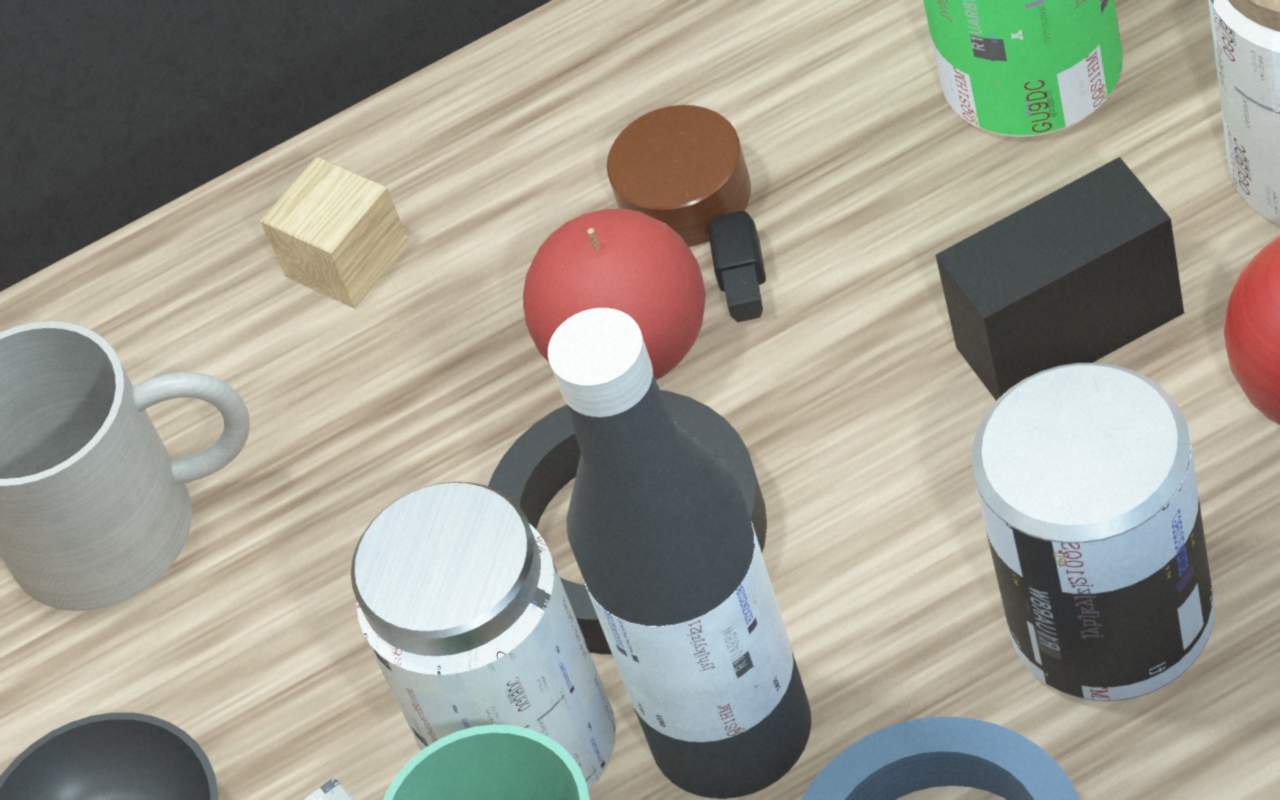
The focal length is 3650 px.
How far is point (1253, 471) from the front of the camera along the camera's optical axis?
1.34 m

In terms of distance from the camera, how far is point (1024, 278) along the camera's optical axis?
1.34m

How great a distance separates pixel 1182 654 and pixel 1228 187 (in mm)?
225

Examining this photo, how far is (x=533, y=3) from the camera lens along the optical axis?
188.7 cm

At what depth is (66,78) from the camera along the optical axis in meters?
1.77

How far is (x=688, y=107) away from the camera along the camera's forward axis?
1.47m

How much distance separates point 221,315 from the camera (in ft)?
4.89

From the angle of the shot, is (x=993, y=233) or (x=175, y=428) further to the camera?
(x=175, y=428)

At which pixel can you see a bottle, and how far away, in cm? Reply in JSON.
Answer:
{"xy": [675, 573], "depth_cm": 119.6}

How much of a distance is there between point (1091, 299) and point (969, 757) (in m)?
0.19

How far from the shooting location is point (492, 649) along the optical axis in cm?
123.0

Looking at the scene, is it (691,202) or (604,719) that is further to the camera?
(691,202)

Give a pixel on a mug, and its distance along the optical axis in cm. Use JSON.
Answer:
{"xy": [110, 487], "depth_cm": 137.0}

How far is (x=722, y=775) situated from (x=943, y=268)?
21.0 cm

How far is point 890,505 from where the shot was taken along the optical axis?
4.487 ft

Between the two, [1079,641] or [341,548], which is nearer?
[1079,641]

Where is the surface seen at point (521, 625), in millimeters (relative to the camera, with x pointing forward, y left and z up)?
(1233, 40, -76)

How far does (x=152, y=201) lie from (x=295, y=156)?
0.34 metres

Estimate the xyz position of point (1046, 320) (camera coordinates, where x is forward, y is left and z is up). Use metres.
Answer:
(1.356, -0.151, 0.030)
